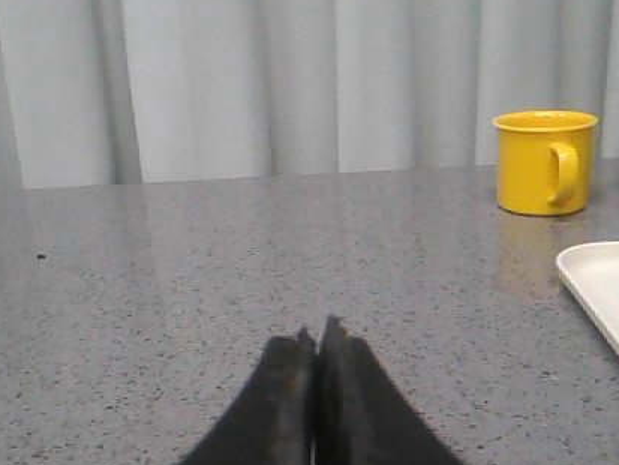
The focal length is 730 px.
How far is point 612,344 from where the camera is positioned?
1.123 ft

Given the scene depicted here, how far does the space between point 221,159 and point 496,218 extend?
0.294m

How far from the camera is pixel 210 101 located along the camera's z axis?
0.710 m

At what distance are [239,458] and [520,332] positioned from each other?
317 millimetres

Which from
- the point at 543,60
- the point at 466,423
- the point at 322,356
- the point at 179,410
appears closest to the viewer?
the point at 322,356

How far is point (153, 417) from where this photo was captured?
0.323m

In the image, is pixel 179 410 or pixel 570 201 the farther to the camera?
pixel 570 201

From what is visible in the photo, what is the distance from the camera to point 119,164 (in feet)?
2.458

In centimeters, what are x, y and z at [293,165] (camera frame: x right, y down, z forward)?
(-1.7, -6.8, 74.2)

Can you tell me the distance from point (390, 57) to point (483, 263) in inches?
11.56

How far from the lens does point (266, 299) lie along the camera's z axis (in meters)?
0.439

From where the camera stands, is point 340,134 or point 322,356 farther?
point 340,134

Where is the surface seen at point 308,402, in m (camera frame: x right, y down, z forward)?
(0.000, 0.023, 0.100)

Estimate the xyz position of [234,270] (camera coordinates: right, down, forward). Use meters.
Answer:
(-0.050, 0.025, 0.491)

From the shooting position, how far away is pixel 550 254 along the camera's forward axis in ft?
1.561

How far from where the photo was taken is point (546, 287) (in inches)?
16.78

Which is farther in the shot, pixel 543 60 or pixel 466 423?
pixel 543 60

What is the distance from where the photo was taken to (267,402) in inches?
3.74

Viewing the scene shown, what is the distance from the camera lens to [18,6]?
68.2 centimetres

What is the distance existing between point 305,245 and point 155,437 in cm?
24.4

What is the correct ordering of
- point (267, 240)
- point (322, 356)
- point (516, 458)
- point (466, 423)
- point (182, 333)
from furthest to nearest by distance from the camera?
1. point (267, 240)
2. point (182, 333)
3. point (466, 423)
4. point (516, 458)
5. point (322, 356)

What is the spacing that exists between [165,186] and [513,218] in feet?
1.149

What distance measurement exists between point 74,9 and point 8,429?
475 millimetres
